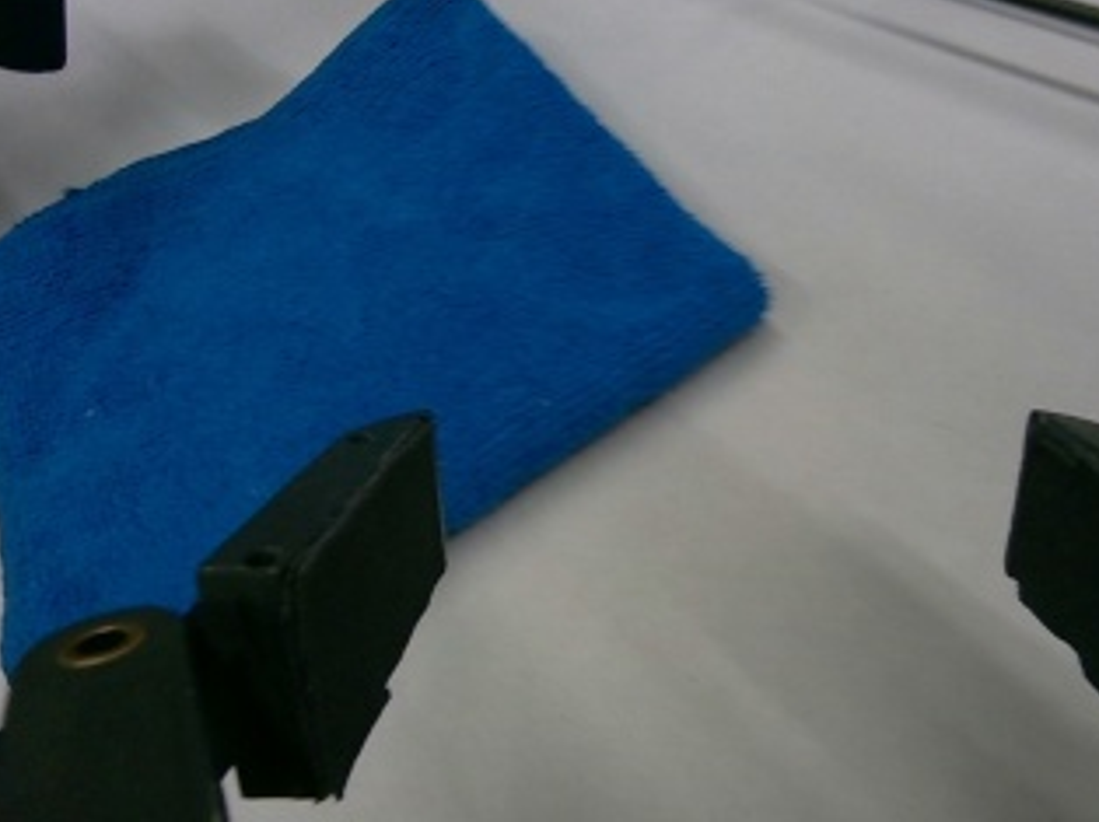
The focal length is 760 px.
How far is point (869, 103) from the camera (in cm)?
19.7
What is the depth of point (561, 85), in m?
0.208
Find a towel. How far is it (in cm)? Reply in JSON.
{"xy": [414, 250], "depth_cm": 19.0}
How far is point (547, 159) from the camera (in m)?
0.197
